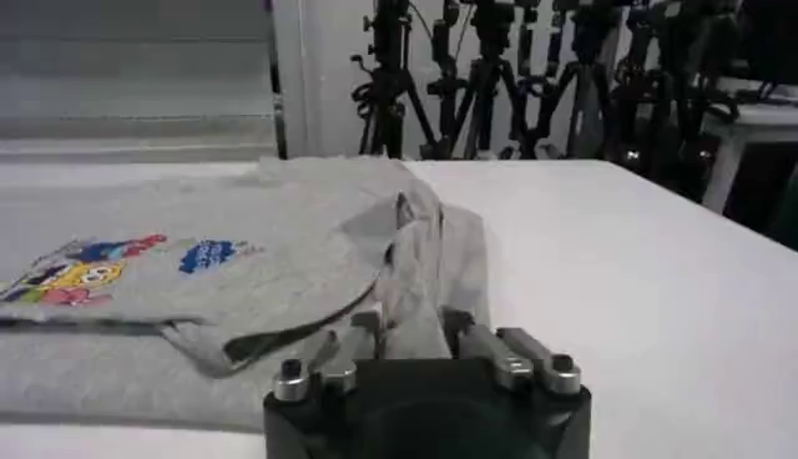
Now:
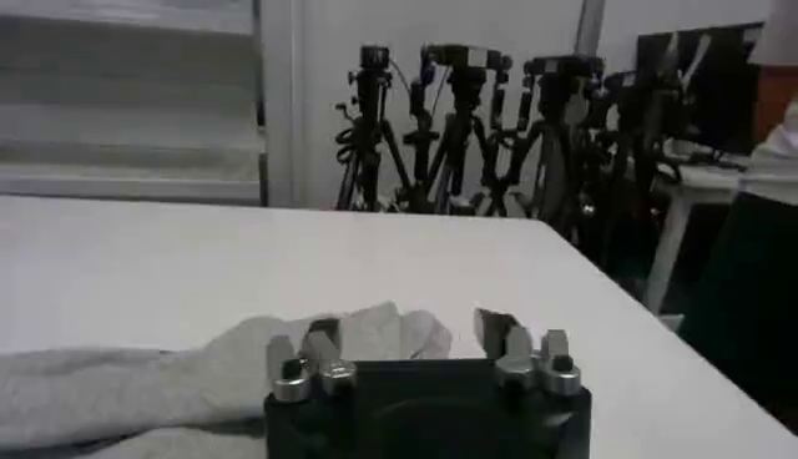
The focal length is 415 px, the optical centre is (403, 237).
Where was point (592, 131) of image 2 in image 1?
[635, 68]
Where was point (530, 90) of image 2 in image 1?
[560, 29]
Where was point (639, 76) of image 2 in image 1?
[685, 3]
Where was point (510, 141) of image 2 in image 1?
[539, 88]
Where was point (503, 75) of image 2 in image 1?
[531, 13]
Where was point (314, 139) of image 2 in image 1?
[329, 98]
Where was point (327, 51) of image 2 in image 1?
out of view
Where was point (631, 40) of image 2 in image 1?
out of view
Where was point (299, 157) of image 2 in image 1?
[312, 118]
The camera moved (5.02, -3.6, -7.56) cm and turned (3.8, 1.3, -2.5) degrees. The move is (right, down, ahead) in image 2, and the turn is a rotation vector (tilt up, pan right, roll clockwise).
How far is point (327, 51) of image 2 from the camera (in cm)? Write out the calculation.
Same point in image 1: out of view, so can't triangulate
Depth ≈ 142.9 cm
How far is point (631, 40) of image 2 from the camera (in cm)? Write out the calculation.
Same point in image 1: out of view, so can't triangulate
Depth ≈ 159.1 cm
